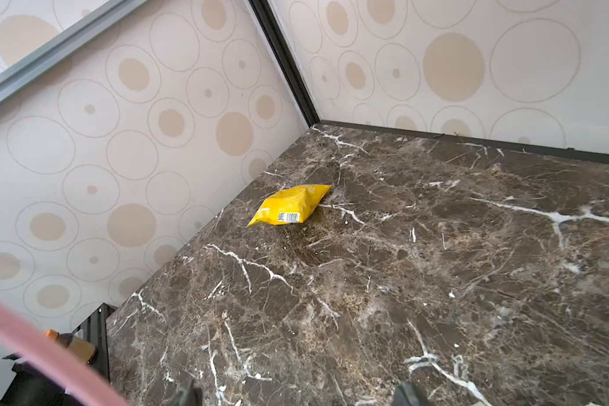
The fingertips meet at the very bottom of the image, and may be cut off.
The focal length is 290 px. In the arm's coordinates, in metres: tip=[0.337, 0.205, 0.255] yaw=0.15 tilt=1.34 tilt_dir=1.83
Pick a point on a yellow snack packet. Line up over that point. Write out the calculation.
Yellow snack packet: pixel (290, 204)
Spot straight below the gripper: below the image
Offset right in the image ≈ -0.098 m
Offset up in the image ≈ 0.380 m
Image right, in the arm's axes = (cos(yaw), sin(yaw)) = (cos(0.15), sin(0.15)) = (0.989, 0.149)
Image up, in the arm's axes = (-sin(yaw), cos(yaw)) = (-0.149, 0.989)
Move = offset right * image right + offset up * image up = -0.098 * (0.989, 0.149) + 0.380 * (-0.149, 0.989) = (-0.154, 0.361) m
New position = tip + move = (0.337, 0.205) + (-0.154, 0.361) = (0.183, 0.566) m
Distance to move = sqrt((-0.154)^2 + 0.361^2) = 0.392 m
Lined up to begin with (within 0.02 m)? 0.392 >= 0.02, so no
